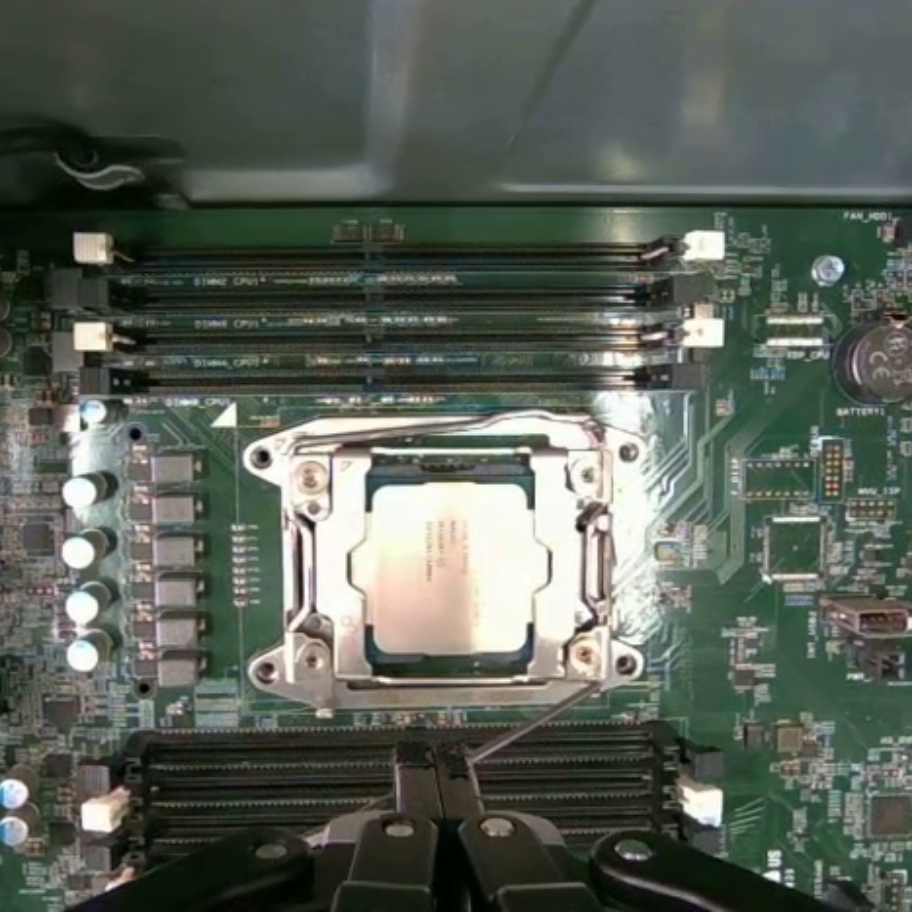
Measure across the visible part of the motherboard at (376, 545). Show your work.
Physical size ≈ 15.1 cm
Edge pixels: (375, 207), (377, 797)
Apparent size = √((377 - 375)² + (797 - 207)²) = 590 px
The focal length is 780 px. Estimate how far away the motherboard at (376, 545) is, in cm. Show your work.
Distance = focal length × physical size / apparent size = 780 × 15.1 / 590 = 20.0 cm
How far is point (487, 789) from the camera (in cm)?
19.7
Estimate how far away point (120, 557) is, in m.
0.199
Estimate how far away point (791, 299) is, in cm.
19.9
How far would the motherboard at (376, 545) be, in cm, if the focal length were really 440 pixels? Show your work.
Distance = focal length × physical size / apparent size = 440 × 15.1 / 590 = 11.3 cm
